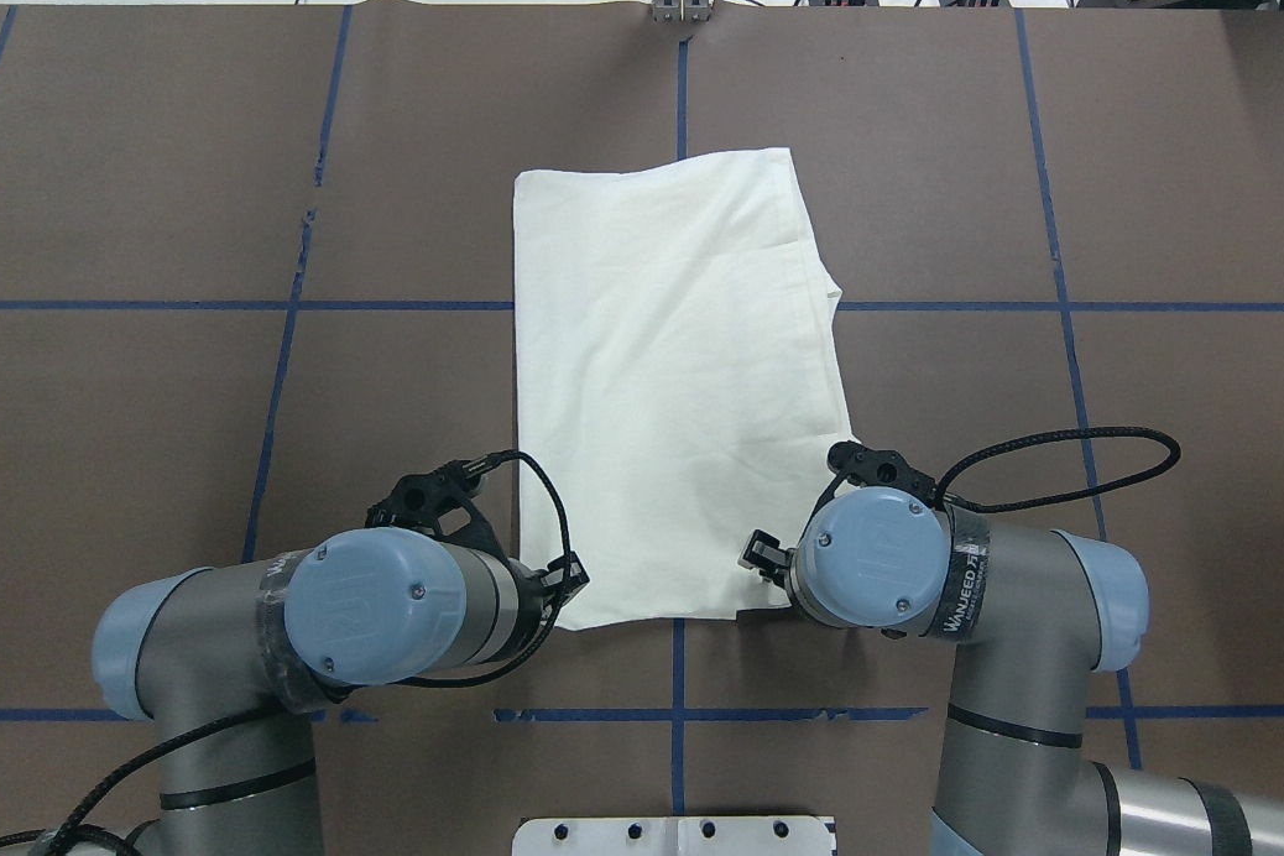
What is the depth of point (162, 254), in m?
0.914
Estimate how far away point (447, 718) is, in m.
0.757
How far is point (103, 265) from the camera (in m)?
0.906
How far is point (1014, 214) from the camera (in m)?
0.943
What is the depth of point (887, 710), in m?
0.762
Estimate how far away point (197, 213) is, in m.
0.933
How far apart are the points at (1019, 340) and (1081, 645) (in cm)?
47.1
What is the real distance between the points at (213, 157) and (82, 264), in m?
0.174
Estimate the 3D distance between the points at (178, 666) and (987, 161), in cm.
89.2
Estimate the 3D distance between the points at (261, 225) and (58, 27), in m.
0.394
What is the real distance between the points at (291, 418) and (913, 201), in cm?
68.6
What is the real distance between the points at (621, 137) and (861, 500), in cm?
63.7
